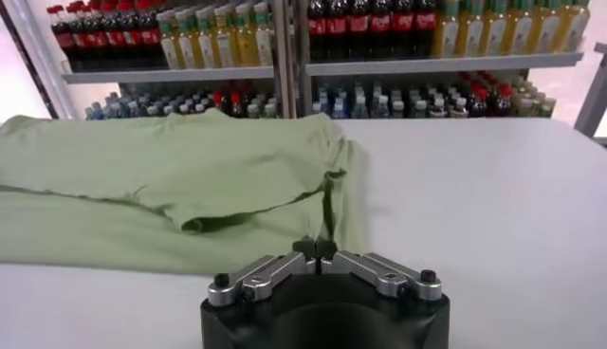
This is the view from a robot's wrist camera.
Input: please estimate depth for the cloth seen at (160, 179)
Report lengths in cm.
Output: 34cm
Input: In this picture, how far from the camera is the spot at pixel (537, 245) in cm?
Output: 24cm
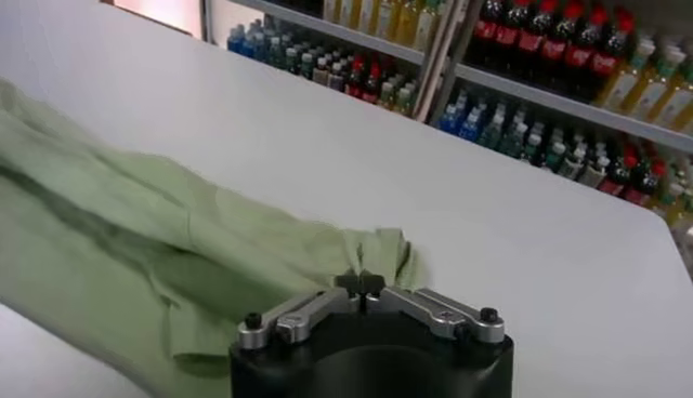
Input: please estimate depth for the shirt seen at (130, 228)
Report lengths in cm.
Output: 33cm
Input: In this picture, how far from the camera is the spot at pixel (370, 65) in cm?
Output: 138cm
